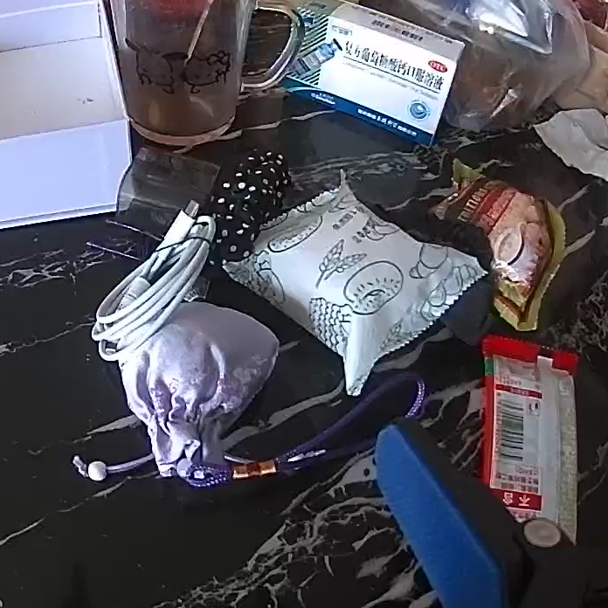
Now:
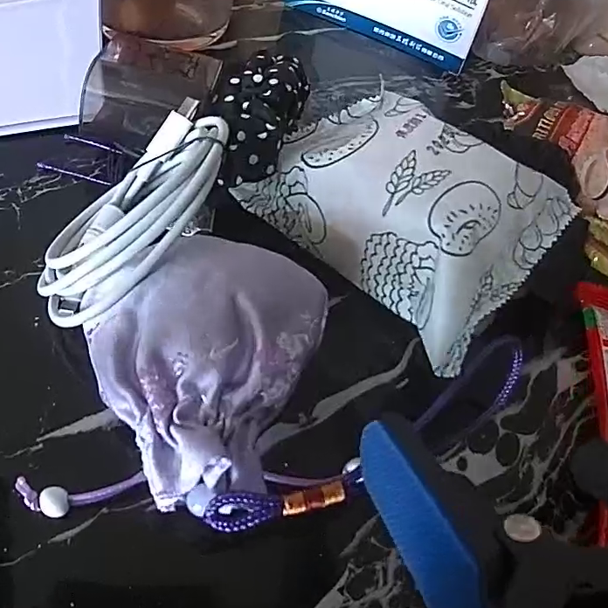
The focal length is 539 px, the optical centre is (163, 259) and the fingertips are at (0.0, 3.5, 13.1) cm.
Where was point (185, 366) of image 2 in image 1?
[176, 386]
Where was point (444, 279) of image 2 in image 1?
[354, 330]
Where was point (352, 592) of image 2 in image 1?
[287, 539]
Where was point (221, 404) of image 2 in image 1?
[197, 410]
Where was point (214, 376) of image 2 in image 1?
[193, 393]
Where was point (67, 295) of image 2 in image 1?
[110, 340]
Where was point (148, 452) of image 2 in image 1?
[154, 438]
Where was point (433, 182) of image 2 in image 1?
[352, 263]
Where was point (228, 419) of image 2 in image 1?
[201, 419]
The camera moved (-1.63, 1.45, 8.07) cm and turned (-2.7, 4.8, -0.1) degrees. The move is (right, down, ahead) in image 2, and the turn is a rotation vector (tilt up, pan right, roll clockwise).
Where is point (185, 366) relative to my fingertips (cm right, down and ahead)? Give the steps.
Same point in image 1: (176, 386)
Lens distortion: small
Without the rotation = (176, 386) rotated by (2.7, -4.8, 0.1) degrees = (131, 360)
Shift in x = 131 - 185 = -54 px
Pixels from centre = 131 - 163 = -32 px
Depth = (focal length * move right - pixels from centre * move ahead) / shift = (539 * (-1.63) - (-32) * 8.07) / (-54) = (-878.57 - (-258.24)) / (-54) = -620.33 / (-54) = 11.5 cm
Right of the camera = (x - centre x) * depth / focal length = (185 - 163) * 11.5 / 539 = 0.5 cm
Down from the camera = (y - centre y) * depth / focal length = (366 - 259) * 11.5 / 539 = 2.3 cm
Offset = (right, down, depth) - fingertips = (0.5, 2.3, 11.5) - (0.0, 3.5, 13.1) = (0.5, -1.2, -1.6) cm
Between the fingers? maybe
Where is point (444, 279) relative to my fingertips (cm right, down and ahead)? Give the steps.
Same point in image 1: (354, 330)
Lens distortion: too large to triangulate
Depth ≈ 12.9 cm
Right of the camera ≈ 7.4 cm
Down from the camera ≈ 0.5 cm
Offset = (right, down, depth) - fingertips = (7.4, 0.5, 12.9) - (0.0, 3.5, 13.1) = (7.4, -3.0, -0.2) cm
Between the fingers? no
